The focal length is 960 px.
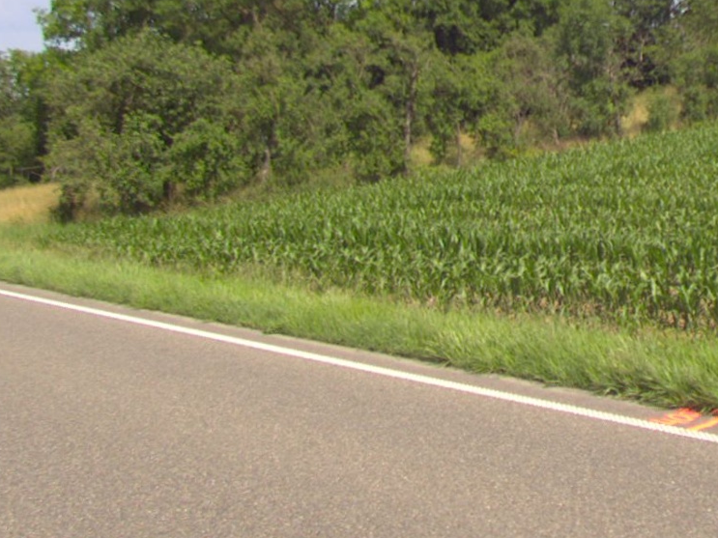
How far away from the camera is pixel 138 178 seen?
36184 millimetres

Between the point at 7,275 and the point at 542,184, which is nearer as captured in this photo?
the point at 7,275

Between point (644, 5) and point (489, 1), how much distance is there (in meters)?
12.0

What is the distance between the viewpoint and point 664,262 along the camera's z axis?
15.1 metres

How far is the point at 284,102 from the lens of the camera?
3736 cm

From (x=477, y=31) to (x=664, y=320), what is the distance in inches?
1917

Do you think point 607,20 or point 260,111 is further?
point 607,20

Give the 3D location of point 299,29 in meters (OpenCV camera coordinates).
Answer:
(-3.53, -14.00, 58.34)

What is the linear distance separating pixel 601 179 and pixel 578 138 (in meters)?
16.5

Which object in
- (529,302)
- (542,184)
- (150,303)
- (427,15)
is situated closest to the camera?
(150,303)

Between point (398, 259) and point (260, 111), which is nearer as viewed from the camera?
point (398, 259)

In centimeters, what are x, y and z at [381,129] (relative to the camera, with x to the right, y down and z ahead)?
(93, -554, 3974)

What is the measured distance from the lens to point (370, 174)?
39691 mm

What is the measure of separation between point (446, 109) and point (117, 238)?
632 inches

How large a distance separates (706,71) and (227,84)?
2444cm

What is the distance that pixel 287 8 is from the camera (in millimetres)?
57631

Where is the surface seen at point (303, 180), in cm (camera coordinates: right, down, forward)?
(-209, -343, 3883)

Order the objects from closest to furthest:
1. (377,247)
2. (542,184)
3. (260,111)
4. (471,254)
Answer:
(471,254) → (377,247) → (542,184) → (260,111)

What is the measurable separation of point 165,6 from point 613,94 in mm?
42691

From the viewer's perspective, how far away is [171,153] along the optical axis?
121 feet

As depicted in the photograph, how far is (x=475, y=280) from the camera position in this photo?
15462mm

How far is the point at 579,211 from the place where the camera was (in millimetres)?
22886

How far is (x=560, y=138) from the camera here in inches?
1746
